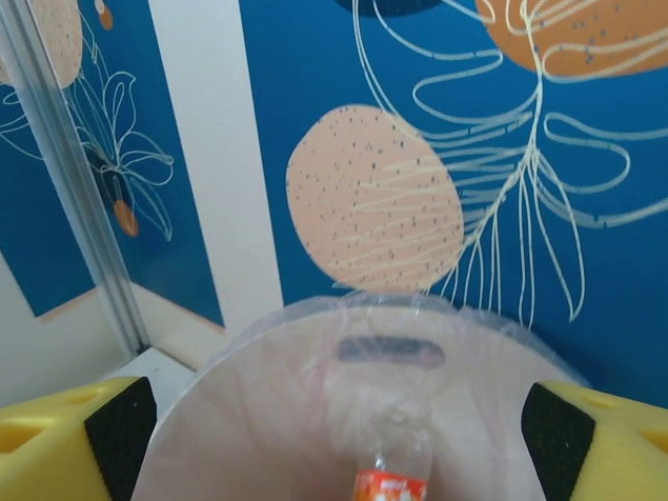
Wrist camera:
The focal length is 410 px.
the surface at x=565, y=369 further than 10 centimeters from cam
Yes.
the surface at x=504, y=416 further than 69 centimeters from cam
No.
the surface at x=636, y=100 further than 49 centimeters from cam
No.
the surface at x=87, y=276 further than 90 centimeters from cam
No.
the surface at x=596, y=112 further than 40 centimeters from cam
No.
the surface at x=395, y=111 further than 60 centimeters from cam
No.
